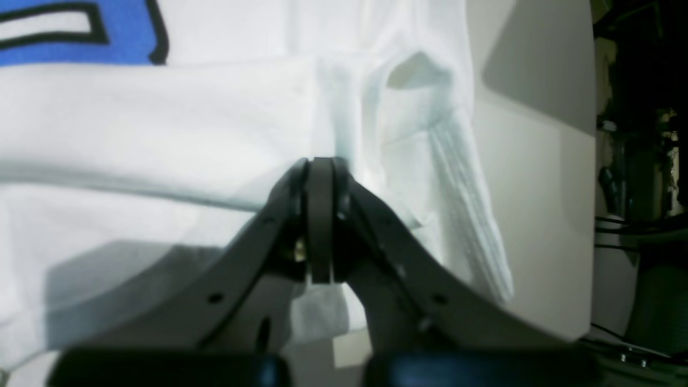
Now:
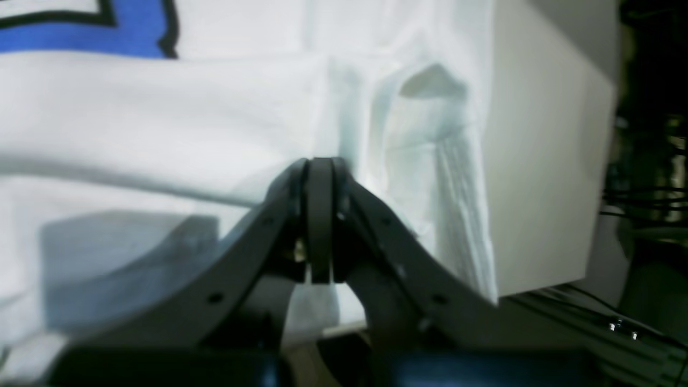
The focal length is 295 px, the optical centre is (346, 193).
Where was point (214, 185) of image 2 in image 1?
moved
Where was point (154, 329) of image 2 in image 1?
on the gripper
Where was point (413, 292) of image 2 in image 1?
on the gripper
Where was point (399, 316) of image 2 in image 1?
on the gripper
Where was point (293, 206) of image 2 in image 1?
on the gripper
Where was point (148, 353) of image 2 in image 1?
on the gripper
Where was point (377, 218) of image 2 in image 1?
on the gripper
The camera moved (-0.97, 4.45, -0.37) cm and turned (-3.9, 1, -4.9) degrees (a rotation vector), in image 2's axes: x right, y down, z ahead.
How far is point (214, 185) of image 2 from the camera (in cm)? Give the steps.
Same point in image 1: it moved, so can't triangulate
Depth by eye: about 11.5 cm
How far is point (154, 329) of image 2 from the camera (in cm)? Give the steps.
Same point in image 1: it moves with the camera, so can't triangulate
Depth by eye: about 4.9 cm
